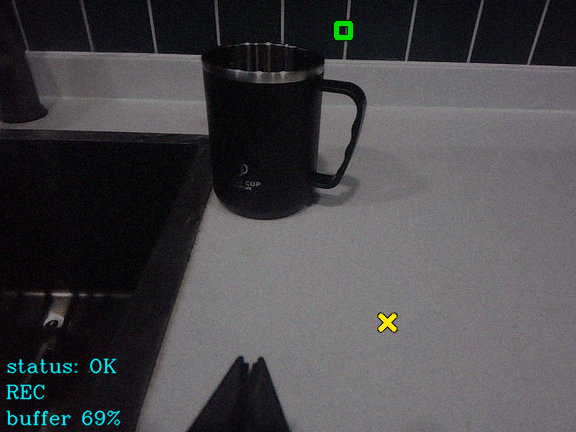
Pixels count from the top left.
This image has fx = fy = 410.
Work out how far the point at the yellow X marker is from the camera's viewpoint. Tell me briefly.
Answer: I'd say 232 mm.
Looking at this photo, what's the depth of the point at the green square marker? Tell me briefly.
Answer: About 493 mm from the camera.
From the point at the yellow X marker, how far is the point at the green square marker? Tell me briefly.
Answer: About 385 mm.
